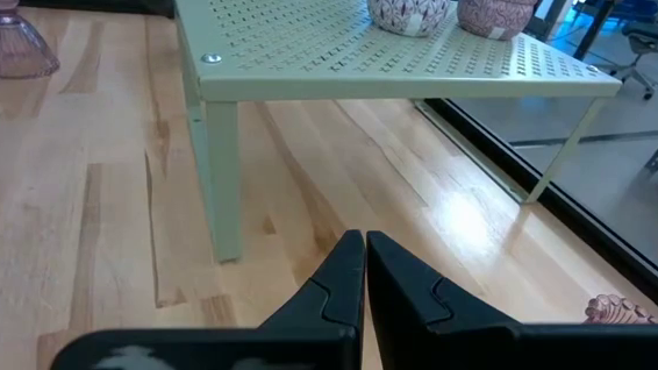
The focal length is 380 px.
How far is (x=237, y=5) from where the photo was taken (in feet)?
0.897

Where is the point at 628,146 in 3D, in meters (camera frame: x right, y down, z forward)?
(2.174, -0.282, 2.663)

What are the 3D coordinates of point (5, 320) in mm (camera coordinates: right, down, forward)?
(-176, 74, 206)

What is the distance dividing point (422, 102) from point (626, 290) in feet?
1.051

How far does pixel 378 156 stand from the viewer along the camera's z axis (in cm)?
40.2

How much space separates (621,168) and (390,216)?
9.009ft

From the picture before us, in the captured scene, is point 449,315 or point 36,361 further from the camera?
point 36,361

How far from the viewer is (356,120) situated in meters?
0.459

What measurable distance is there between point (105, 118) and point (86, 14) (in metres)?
0.331

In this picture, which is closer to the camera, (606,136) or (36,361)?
(36,361)

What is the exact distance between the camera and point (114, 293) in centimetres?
22.9

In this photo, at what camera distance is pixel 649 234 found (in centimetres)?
184.0

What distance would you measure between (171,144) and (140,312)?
0.180m

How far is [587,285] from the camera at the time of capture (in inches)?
11.77

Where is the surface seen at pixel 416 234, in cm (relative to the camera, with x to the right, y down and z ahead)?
(7.4, 4.1, 31.5)

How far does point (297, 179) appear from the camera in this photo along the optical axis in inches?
13.68

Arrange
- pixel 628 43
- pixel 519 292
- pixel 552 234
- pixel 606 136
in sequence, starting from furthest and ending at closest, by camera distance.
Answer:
pixel 628 43
pixel 606 136
pixel 552 234
pixel 519 292

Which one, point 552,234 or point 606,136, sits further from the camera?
point 606,136

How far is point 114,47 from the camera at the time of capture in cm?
50.9

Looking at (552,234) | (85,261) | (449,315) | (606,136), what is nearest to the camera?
(449,315)

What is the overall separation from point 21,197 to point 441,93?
0.993 ft

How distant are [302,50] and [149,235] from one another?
0.547 feet

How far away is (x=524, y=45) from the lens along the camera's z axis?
0.325 m
